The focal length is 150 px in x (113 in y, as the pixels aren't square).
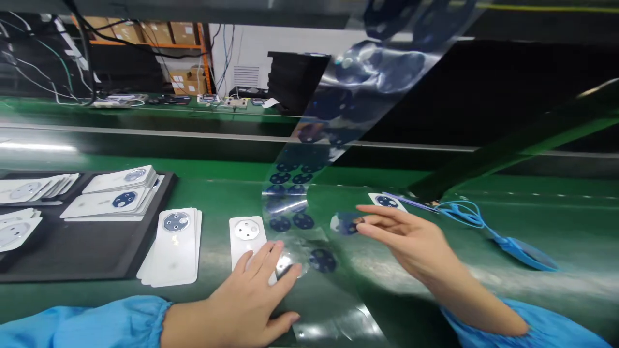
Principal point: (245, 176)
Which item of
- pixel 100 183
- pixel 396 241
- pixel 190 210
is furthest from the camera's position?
pixel 100 183

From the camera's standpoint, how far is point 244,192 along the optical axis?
419 millimetres

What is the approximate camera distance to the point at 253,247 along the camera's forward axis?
31.1 centimetres

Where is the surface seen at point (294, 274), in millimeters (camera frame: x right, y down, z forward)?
(82, 215, 255)

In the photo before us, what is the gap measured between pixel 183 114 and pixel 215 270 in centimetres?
90.1

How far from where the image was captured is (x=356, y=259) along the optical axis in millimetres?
305

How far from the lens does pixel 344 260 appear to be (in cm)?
30.3

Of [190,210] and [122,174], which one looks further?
[122,174]

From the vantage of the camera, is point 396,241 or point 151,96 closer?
point 396,241

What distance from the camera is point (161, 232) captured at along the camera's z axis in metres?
0.320

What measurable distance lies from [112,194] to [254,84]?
2.549 m

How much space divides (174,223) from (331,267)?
1.093 ft

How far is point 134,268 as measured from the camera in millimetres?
266

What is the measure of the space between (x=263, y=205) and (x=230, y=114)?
0.766m

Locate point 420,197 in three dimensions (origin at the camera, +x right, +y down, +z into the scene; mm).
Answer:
(497, 77, 435)

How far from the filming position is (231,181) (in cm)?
45.3

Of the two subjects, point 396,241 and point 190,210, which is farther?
point 190,210

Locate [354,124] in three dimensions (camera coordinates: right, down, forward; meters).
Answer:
(0.165, -0.105, 0.233)

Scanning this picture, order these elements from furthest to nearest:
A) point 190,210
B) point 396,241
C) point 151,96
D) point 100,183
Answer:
point 151,96
point 100,183
point 190,210
point 396,241

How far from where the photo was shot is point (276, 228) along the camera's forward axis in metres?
0.346

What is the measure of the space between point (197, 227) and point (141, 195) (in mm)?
164

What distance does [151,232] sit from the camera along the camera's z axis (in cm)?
31.3

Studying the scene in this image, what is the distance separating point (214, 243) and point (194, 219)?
0.262 ft
